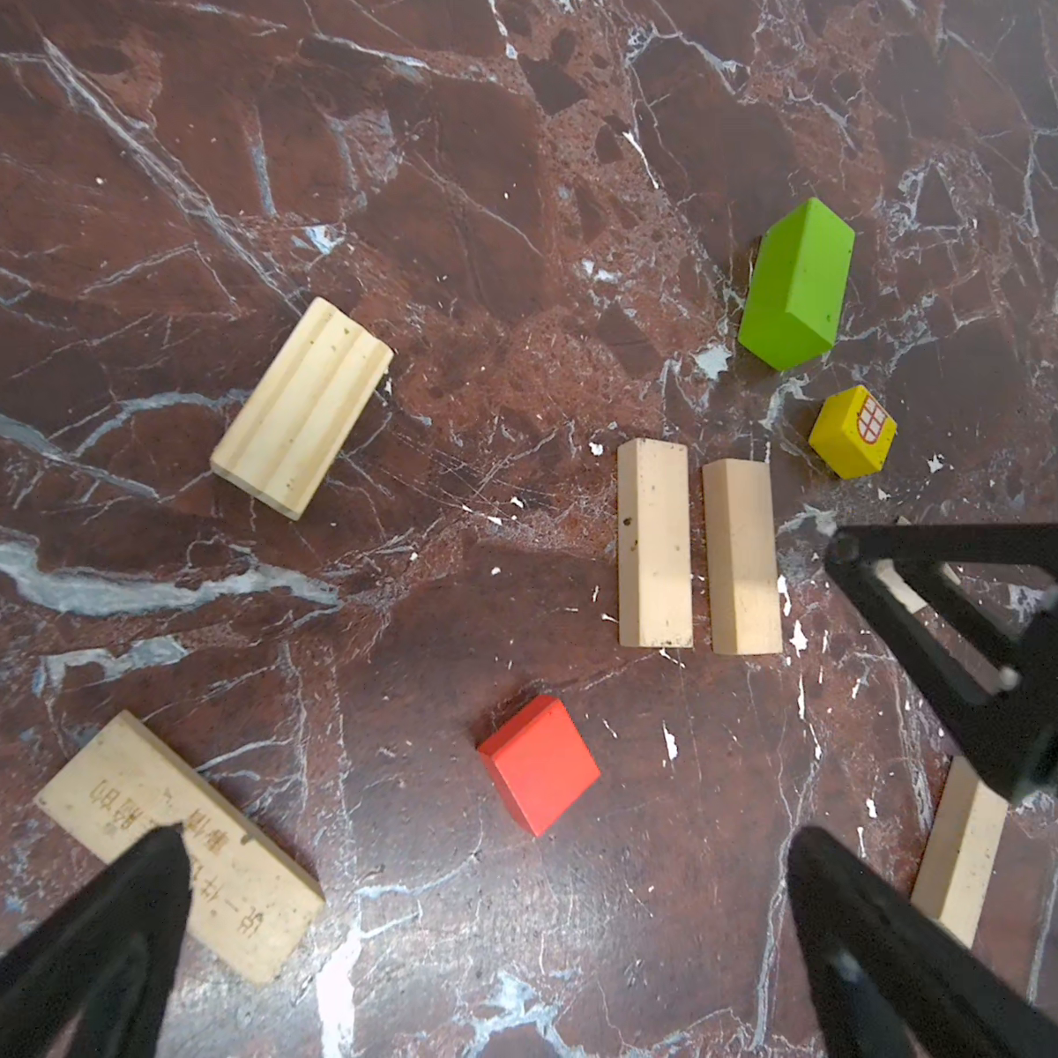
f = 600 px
Suppose the small wood block at pixel column 123, row 787 gets bumped rightward in the photo. Does that move it toward the centre?
Answer: yes
A tool is carried from the small wood block at pixel column 123, row 787 straight over to the red cube at pixel column 540, row 765. Does it head left or right in the picture?
Answer: right
